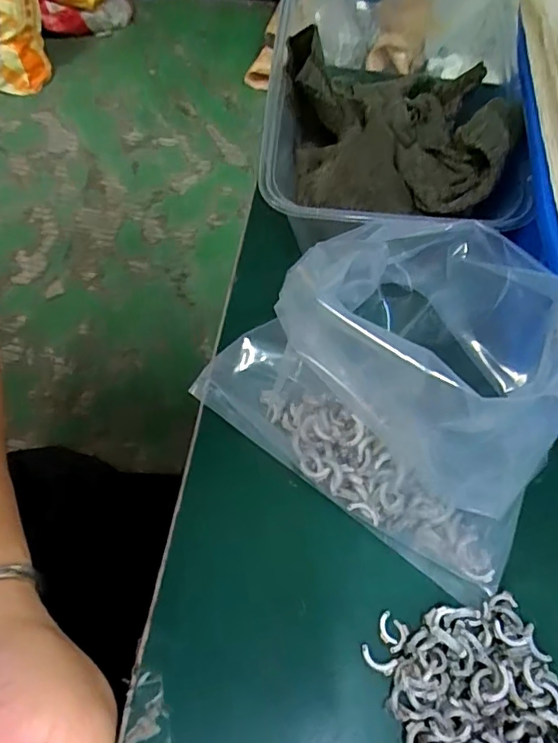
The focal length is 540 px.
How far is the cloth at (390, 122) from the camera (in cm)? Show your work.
Edges: (294, 120), (523, 120)
Physical size ~ 10.3 cm
Apparent size = 523 - 294 = 229 px
Depth = focal length * physical size / apparent size = 540 * 10.3 / 229 = 24.3 cm
